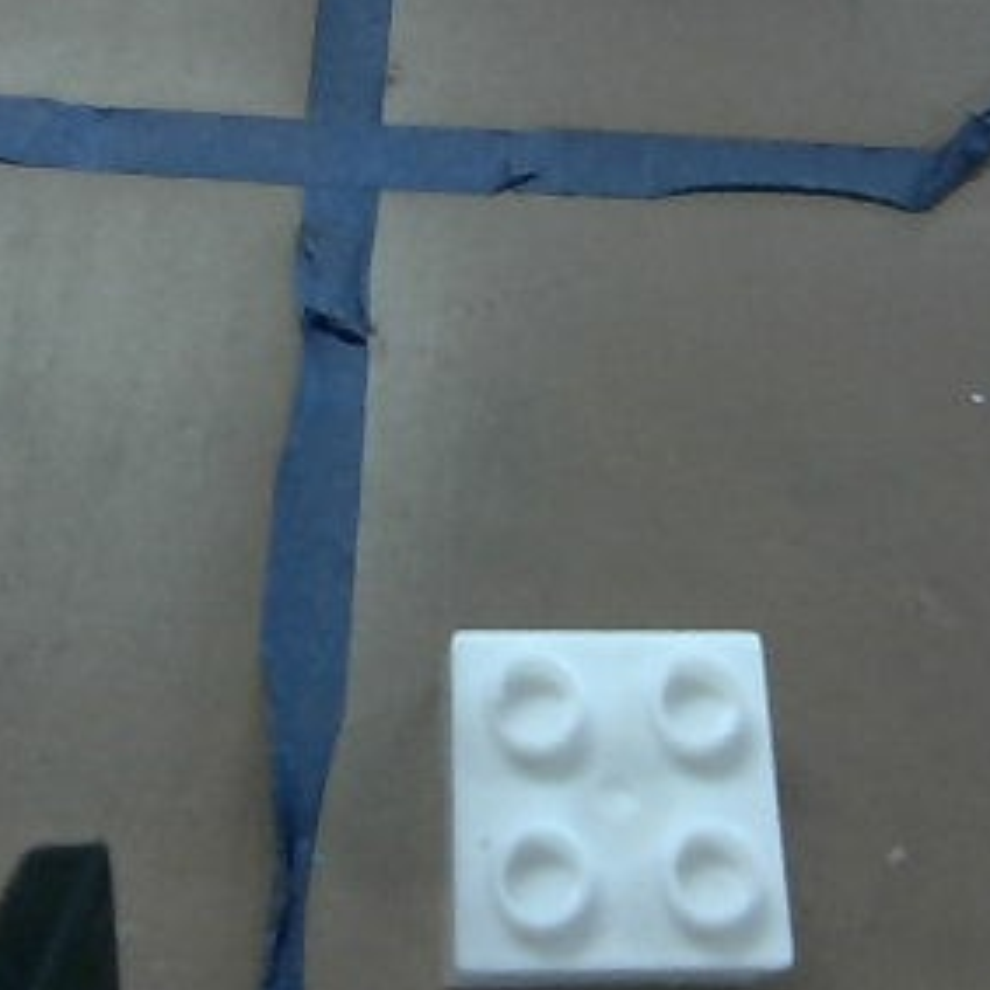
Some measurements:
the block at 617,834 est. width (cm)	3.1
